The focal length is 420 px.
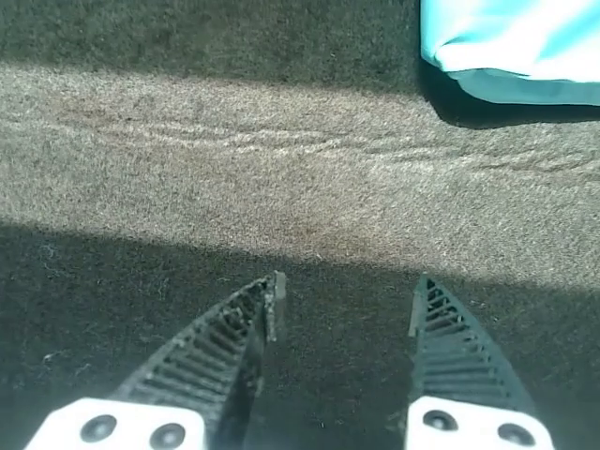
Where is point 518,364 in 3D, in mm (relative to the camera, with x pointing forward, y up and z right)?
(239, -81, 125)

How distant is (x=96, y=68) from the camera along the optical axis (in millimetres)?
233

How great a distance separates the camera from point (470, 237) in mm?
235

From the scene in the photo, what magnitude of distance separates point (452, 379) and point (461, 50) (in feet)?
0.524

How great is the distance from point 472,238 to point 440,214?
0.073 ft

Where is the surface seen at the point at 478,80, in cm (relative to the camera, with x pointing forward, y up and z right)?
(20.5, 6.7, 8.8)

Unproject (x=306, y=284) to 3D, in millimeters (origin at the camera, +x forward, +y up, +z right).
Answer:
(239, -37, 6)

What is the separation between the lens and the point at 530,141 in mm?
231

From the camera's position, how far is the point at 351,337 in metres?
0.240

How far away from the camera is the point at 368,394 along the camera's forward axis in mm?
242

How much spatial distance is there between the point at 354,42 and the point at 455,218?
110 mm

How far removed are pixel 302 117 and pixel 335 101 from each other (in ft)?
0.065

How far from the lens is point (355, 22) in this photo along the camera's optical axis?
0.229 metres

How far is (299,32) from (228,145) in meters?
0.072

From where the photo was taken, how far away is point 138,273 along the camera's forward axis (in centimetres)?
24.0

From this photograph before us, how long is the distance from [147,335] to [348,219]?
13.1 centimetres

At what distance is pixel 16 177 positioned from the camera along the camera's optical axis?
9.37 inches

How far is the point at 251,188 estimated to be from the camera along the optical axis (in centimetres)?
23.6
